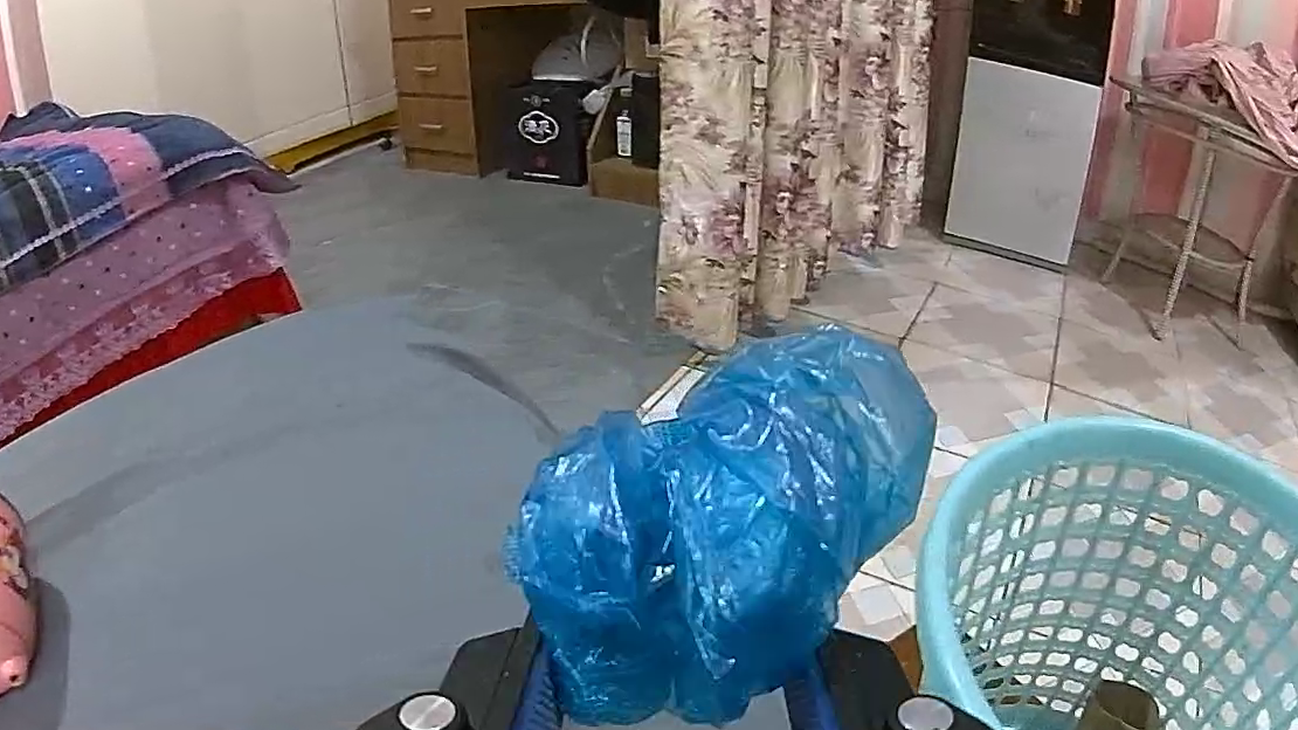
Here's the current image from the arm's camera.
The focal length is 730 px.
Which half of the photo should I crop off to keep the part of the turquoise basket located at (1144, 553), right or left? Answer: Left
Suppose you trimmed away the right half of the picture. Would most of the turquoise basket located at (1144, 553) remain? Answer: No
